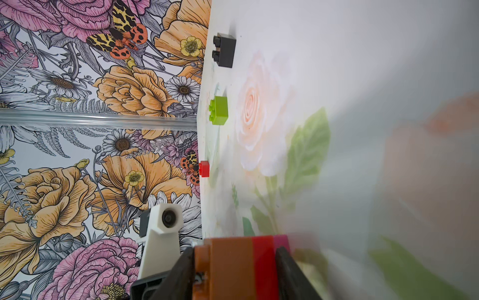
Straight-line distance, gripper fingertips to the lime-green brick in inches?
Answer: The lime-green brick is located 8.0 in from the end effector's fingertips.
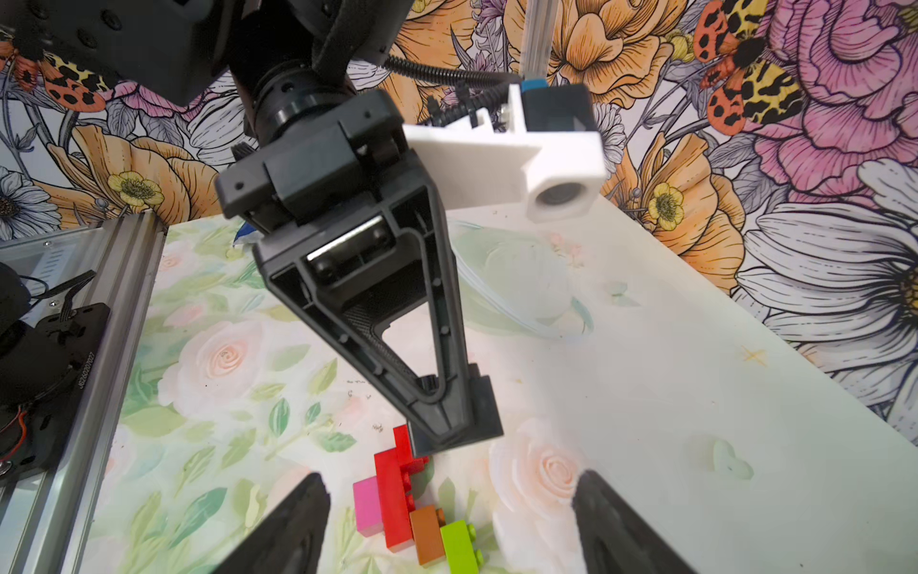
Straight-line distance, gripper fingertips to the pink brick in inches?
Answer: The pink brick is located 7.5 in from the end effector's fingertips.
